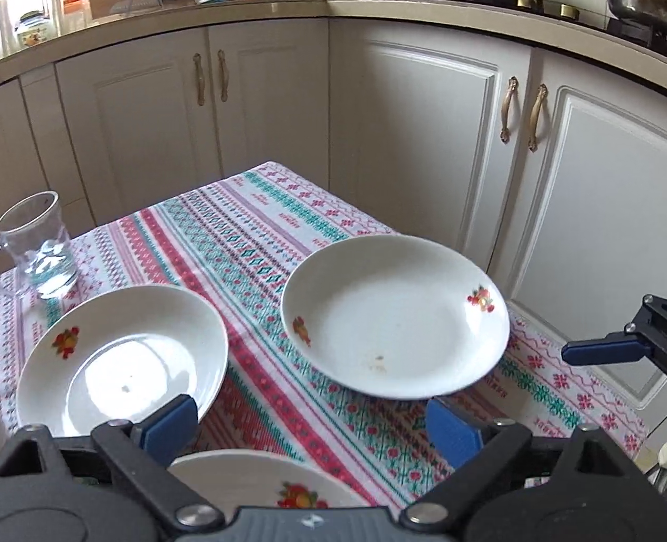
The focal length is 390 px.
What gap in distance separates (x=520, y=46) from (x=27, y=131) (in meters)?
1.063

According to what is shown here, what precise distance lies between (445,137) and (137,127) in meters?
0.751

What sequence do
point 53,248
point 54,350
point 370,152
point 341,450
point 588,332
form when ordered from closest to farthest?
point 341,450 → point 54,350 → point 53,248 → point 588,332 → point 370,152

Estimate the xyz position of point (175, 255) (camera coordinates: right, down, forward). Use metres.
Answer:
(-0.175, -0.020, 0.411)

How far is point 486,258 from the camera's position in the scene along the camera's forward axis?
917 mm

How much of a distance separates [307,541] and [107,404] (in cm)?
27.7

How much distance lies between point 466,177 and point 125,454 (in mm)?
915

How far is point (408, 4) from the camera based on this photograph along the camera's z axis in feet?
2.371

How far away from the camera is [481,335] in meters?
0.300

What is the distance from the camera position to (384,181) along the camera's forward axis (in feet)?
3.693

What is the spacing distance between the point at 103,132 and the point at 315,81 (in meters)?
0.631

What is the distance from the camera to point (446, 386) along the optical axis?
0.844 feet

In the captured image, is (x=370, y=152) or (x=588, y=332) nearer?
(x=588, y=332)

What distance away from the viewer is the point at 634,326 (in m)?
0.186

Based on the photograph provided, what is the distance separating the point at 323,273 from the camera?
1.145ft

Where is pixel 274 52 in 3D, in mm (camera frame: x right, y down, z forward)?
(-155, -613, 962)

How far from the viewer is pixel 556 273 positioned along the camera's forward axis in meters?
0.772

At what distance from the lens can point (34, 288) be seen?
344 mm

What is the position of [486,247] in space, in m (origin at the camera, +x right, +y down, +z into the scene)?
(0.372, -0.061, 0.902)

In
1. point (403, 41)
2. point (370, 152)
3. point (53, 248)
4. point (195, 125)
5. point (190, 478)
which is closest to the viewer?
point (190, 478)

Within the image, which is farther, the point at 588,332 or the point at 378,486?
the point at 588,332

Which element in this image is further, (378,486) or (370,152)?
(370,152)

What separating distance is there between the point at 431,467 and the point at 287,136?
42.68 inches
